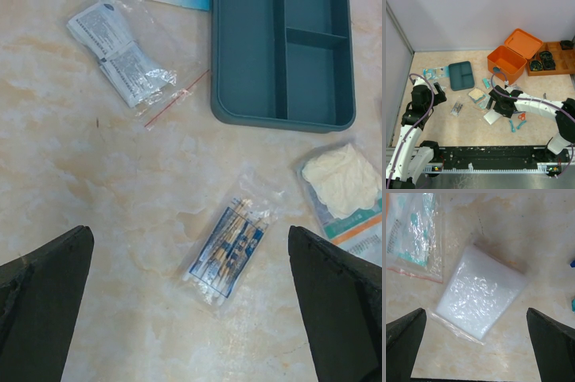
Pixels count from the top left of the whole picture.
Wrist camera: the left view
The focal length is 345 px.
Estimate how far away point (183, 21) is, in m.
0.36
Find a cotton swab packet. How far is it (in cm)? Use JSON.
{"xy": [228, 248], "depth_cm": 32.7}
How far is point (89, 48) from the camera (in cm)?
32.4
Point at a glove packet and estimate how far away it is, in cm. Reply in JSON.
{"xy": [352, 195], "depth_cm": 36.5}
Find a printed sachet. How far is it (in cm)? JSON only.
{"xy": [119, 53], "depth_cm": 32.7}
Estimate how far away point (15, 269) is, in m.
0.10
